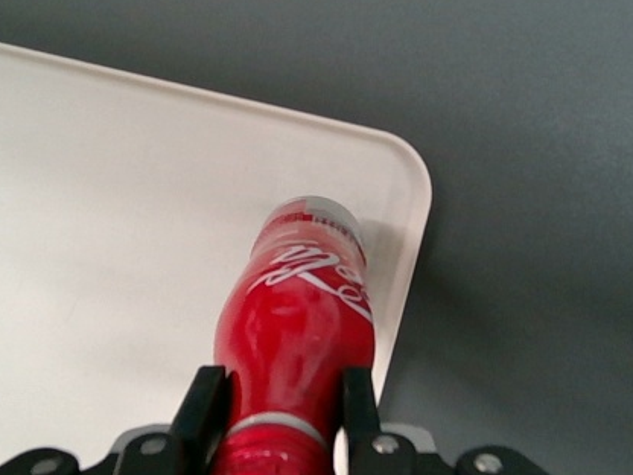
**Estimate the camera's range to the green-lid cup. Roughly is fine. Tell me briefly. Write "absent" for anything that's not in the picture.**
absent

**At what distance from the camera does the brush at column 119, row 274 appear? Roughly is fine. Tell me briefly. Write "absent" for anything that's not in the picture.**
absent

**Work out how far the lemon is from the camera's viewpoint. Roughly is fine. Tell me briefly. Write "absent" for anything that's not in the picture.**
absent

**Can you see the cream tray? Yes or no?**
yes

